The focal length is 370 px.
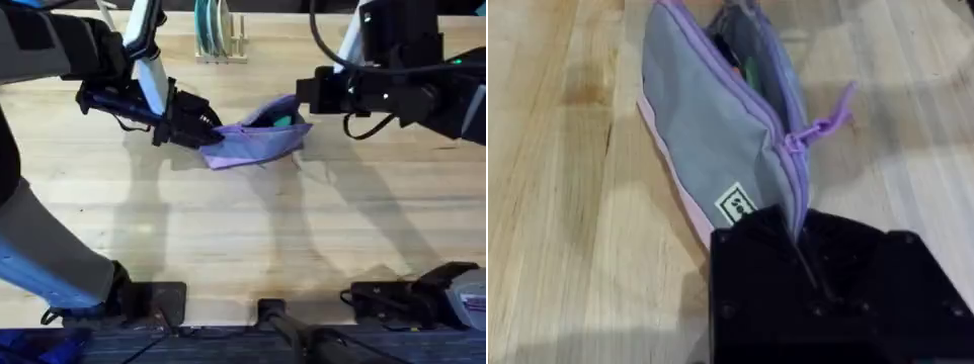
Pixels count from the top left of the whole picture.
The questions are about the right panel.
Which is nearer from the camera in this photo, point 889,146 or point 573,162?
point 573,162

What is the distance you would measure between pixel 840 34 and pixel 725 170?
25.9 centimetres

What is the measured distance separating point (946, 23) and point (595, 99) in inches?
14.97

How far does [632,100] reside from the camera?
12.37 inches

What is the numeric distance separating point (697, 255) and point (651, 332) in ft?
0.193

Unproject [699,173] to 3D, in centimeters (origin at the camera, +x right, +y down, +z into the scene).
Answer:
(-1.9, -0.5, 21.6)

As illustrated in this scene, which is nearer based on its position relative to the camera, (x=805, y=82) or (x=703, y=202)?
(x=703, y=202)

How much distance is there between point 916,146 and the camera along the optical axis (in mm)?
336

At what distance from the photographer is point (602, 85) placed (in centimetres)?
31.7

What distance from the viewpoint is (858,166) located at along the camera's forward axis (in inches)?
12.49

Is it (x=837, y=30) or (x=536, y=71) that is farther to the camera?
(x=837, y=30)

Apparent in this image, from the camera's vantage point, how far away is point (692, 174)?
0.714ft

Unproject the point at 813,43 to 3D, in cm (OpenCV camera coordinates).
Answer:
(8.2, -13.9, 37.8)

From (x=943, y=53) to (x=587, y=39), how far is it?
357 mm

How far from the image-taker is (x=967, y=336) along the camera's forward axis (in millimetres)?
100

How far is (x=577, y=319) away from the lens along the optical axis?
0.755ft

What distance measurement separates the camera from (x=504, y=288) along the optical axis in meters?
0.231
